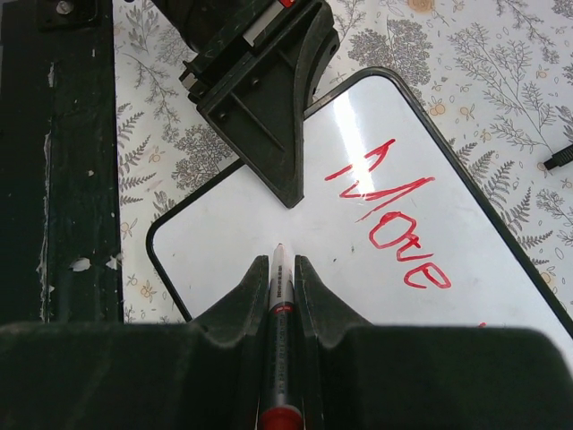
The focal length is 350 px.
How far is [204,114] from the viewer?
0.217 metres

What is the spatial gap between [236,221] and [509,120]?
293 mm

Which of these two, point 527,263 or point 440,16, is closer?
point 527,263

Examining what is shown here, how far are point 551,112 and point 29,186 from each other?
51.8cm

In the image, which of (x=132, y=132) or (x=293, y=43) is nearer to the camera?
(x=293, y=43)

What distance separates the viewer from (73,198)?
0.333 meters

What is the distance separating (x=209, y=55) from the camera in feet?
0.673

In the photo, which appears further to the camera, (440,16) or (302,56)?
(440,16)

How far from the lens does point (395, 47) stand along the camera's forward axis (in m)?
0.376

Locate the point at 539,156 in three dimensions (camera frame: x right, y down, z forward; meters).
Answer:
(0.241, -0.060, 0.331)

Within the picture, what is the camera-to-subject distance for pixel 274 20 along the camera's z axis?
0.661ft

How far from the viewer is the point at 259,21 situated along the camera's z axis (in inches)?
8.00

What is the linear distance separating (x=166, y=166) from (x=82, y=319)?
0.154 meters

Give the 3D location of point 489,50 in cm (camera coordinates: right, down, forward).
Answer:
(21.6, -18.0, 37.1)

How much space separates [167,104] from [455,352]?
0.377 meters

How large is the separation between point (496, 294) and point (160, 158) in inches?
11.81

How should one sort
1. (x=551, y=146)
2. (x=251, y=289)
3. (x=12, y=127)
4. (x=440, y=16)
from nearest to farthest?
(x=251, y=289), (x=551, y=146), (x=12, y=127), (x=440, y=16)

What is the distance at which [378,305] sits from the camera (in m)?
0.218

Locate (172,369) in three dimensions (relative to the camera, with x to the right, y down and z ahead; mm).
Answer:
(-12, 15, 35)

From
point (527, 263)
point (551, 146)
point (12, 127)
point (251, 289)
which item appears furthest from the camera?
point (12, 127)

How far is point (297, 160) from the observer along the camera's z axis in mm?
220

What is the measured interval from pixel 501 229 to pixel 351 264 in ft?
0.295

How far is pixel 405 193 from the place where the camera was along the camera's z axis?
21.4 centimetres
